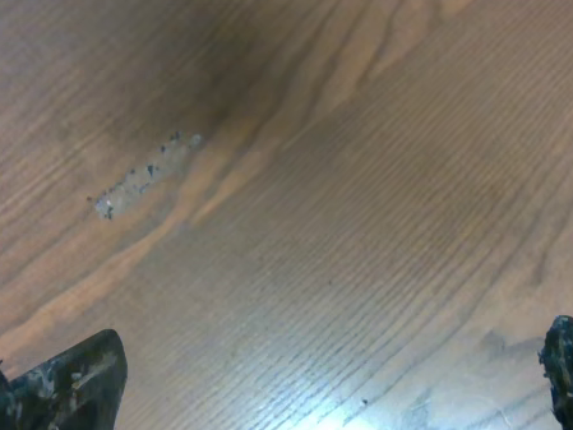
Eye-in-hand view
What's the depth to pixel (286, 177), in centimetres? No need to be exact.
28 centimetres
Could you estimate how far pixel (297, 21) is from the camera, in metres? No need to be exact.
0.29 metres
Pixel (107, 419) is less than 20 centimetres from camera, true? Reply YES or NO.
YES
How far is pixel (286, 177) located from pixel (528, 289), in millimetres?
179 millimetres
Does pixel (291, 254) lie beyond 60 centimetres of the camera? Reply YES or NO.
NO
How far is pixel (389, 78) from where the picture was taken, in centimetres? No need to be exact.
28 centimetres
